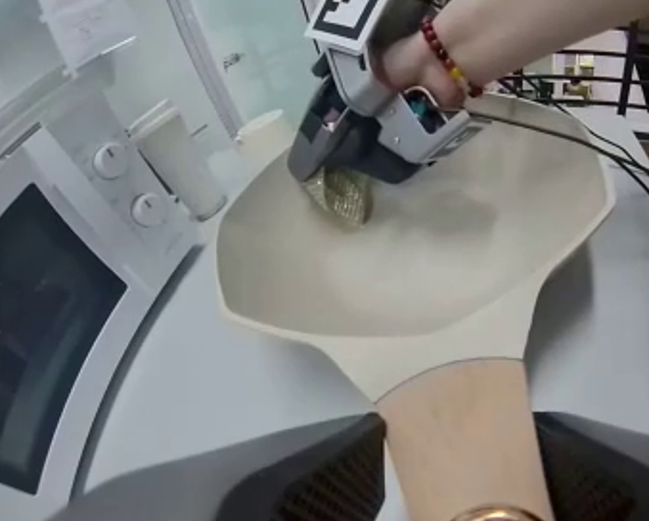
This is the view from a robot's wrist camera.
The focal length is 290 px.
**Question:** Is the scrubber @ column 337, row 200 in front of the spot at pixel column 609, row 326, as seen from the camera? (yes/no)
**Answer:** no

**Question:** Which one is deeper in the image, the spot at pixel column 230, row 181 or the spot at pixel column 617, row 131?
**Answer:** the spot at pixel column 230, row 181

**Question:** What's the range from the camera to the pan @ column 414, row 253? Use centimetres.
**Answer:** around 25.8 cm

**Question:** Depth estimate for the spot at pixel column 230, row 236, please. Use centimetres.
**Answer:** around 27.0 cm

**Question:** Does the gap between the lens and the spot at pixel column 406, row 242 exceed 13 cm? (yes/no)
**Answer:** yes

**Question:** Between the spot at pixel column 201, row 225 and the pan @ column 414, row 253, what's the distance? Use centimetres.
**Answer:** around 41.0 cm

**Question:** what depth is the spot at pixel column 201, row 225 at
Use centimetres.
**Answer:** around 53.6 cm

